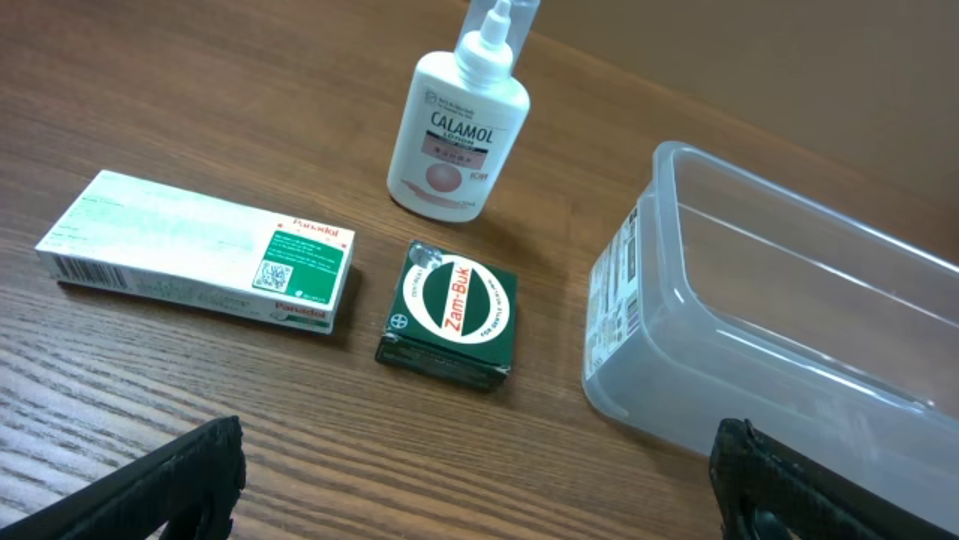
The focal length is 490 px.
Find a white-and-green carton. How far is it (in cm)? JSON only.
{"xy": [147, 239], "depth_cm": 20.8}
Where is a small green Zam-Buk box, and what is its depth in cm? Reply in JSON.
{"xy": [451, 321], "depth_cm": 23.3}
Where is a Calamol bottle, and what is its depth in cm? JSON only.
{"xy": [468, 102], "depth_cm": 24.3}
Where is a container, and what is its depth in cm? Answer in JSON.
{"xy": [773, 315], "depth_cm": 33.3}
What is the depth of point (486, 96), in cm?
24.0
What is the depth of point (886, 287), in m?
0.299
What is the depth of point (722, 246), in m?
0.300
